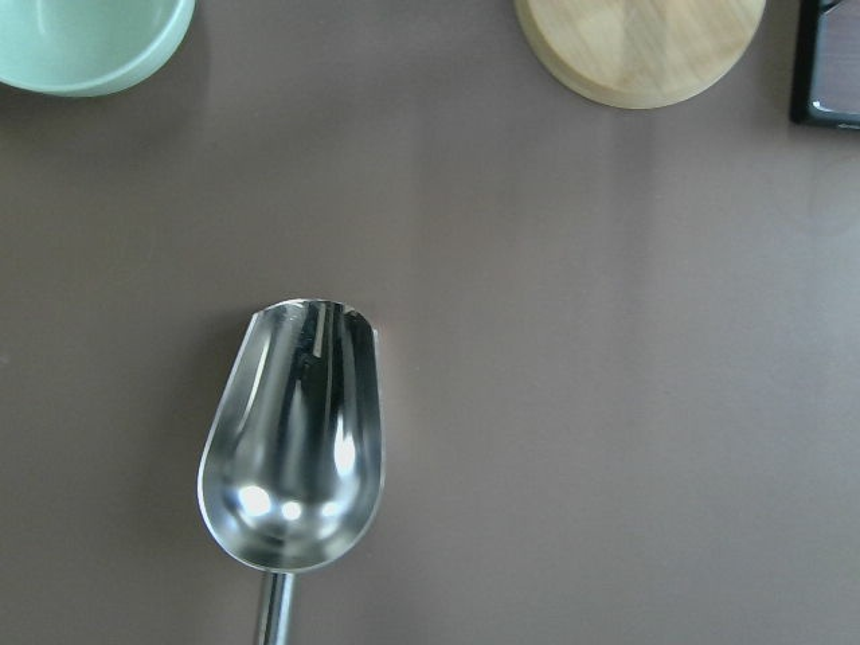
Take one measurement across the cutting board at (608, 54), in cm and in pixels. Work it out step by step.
Physical size ≈ 11.5 cm
Edges: (536, 54), (742, 54)
Apparent size = 742 − 536 = 206 px
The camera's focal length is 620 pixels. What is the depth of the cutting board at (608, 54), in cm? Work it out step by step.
Distance = focal length × physical size / apparent size = 620 × 11.5 / 206 = 34.6 cm
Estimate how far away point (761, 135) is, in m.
0.362
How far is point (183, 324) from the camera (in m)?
0.356
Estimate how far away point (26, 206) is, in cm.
35.0
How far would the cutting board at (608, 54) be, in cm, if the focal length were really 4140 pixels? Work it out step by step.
Distance = focal length × physical size / apparent size = 4140 × 11.5 / 206 = 231.1 cm
